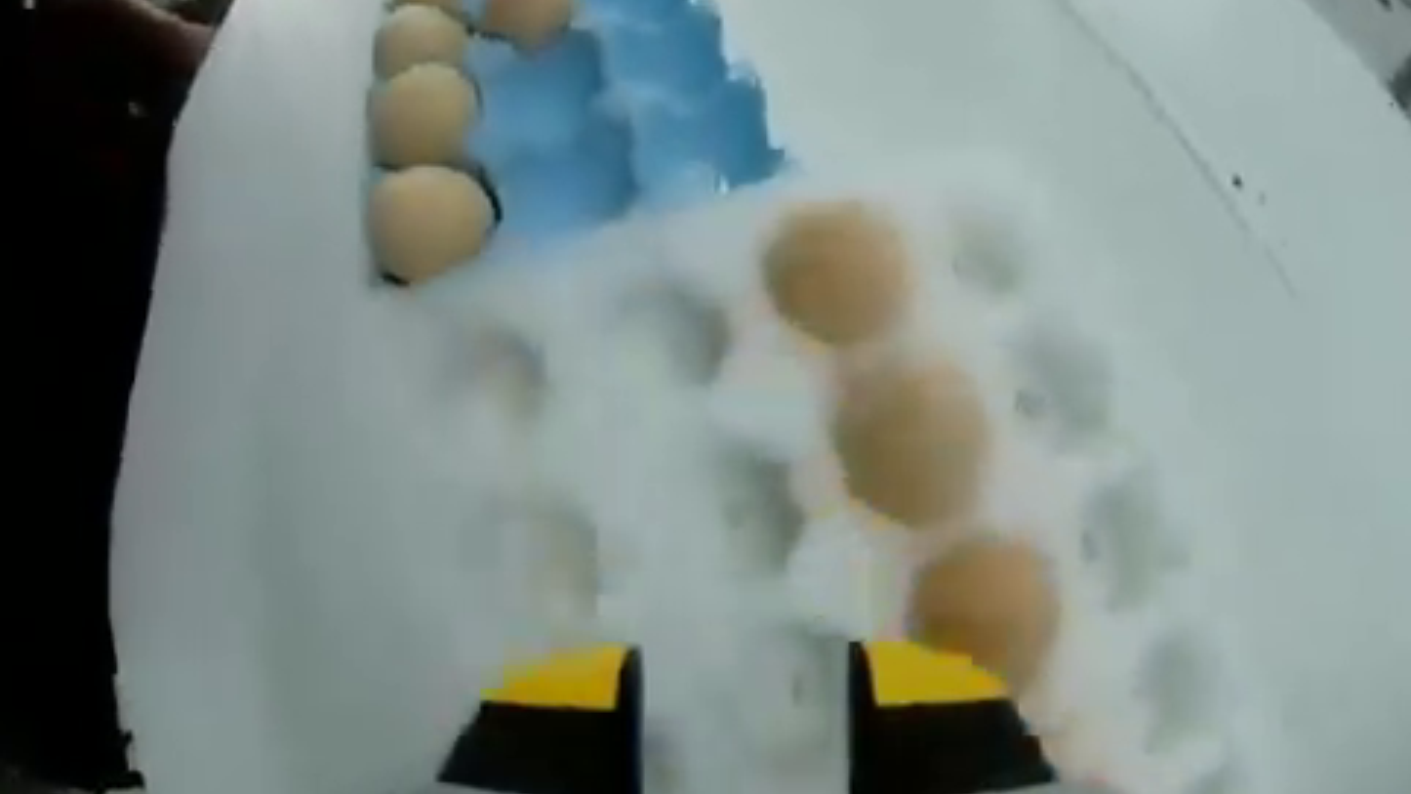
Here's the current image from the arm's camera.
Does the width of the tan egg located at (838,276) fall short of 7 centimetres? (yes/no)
yes
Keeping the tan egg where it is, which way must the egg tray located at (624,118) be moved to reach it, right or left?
right
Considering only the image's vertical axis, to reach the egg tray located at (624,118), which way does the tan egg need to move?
up
